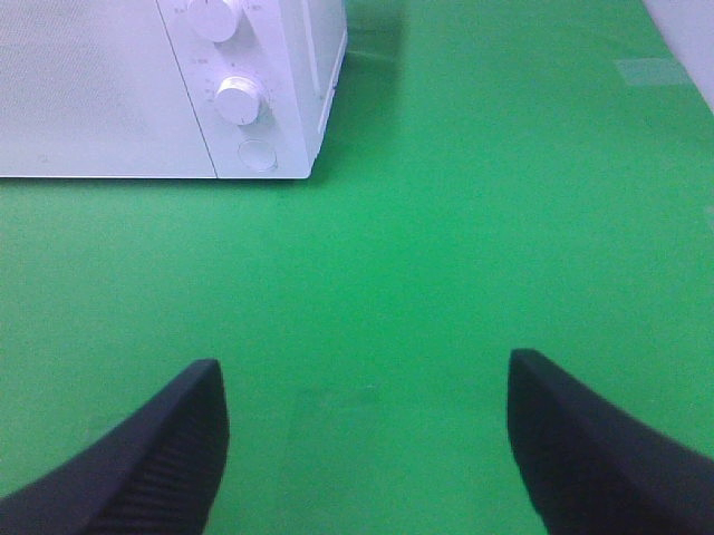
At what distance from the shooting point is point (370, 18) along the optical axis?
2.519 ft

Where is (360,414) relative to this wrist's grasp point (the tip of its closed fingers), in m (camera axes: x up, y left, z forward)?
(-0.079, -0.002, 0.247)

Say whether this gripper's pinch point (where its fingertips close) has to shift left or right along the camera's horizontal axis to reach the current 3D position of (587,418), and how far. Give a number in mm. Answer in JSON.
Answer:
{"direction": "right", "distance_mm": 38}

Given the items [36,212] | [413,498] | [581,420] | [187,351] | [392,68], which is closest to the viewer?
[581,420]

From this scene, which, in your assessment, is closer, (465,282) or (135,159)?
(465,282)

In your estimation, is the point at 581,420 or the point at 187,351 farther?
the point at 187,351

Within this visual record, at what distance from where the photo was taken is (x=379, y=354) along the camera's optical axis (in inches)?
15.69

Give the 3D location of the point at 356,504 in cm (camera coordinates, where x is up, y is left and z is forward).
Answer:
(-15.1, 0.1, 32.9)

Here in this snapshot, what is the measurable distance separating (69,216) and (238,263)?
6.90 inches

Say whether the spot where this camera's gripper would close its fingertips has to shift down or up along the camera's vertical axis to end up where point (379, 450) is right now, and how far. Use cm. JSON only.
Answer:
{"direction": "down", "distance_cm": 9.6}

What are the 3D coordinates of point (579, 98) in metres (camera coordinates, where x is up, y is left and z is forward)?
(0.162, -0.242, 0.614)

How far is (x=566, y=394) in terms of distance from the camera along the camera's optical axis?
0.330ft

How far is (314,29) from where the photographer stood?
50.1 centimetres

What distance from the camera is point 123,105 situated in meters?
0.488

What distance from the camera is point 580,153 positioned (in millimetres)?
549

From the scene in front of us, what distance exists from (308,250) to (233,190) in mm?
112

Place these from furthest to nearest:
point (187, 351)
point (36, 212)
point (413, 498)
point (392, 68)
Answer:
point (392, 68) > point (36, 212) > point (187, 351) > point (413, 498)

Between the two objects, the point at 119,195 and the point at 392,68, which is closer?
the point at 119,195

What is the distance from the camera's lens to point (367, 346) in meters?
0.404

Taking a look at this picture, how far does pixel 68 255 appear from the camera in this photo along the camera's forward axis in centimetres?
48.0

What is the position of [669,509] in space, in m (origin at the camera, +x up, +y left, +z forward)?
(-0.032, -0.038, 0.068)

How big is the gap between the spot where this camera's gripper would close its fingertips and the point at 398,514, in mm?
239

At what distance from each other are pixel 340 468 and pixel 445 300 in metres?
0.150

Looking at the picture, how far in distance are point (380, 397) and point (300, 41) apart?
0.968 feet

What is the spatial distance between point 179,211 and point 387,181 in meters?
0.196

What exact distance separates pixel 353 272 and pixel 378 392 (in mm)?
110

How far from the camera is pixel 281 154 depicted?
1.661ft
